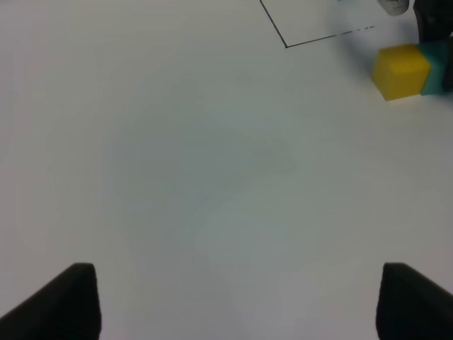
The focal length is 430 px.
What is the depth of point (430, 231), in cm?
28.9
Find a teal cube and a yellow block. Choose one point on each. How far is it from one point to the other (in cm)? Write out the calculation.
Teal cube: at (434, 51), depth ~ 36.8 cm
Yellow block: at (401, 66), depth ~ 36.1 cm
Offset across the image ~ 3.4 cm
Depth offset = 36.8 - 36.1 = 0.7 cm
Straight-line distance = sqrt(offset across the image**2 + depth offset**2) = sqrt(3.4**2 + 0.7**2) = 3.5 cm
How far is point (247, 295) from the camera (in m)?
0.269
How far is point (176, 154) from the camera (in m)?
0.350
